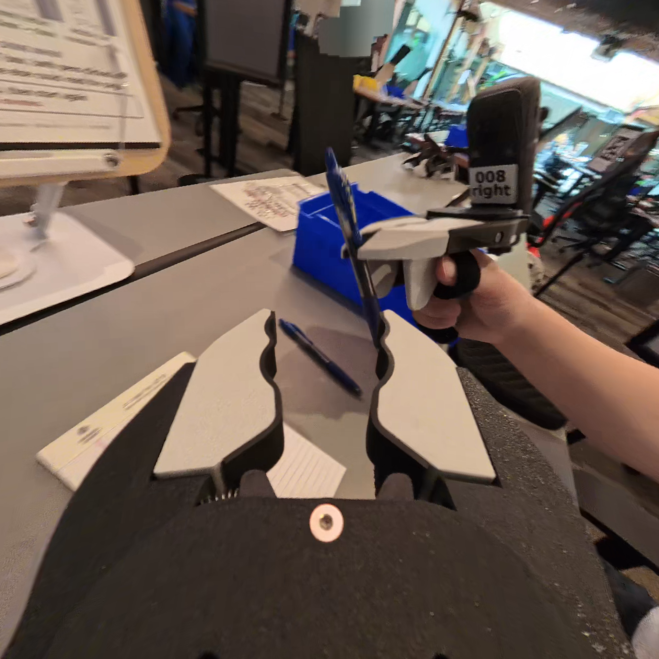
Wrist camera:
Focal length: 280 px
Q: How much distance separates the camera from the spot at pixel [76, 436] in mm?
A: 214 millimetres
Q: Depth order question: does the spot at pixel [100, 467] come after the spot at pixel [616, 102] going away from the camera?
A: nope
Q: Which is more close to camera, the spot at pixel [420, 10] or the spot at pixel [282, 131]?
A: the spot at pixel [282, 131]
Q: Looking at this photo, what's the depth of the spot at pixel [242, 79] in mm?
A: 715 millimetres
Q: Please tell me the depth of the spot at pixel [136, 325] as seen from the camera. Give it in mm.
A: 297 millimetres
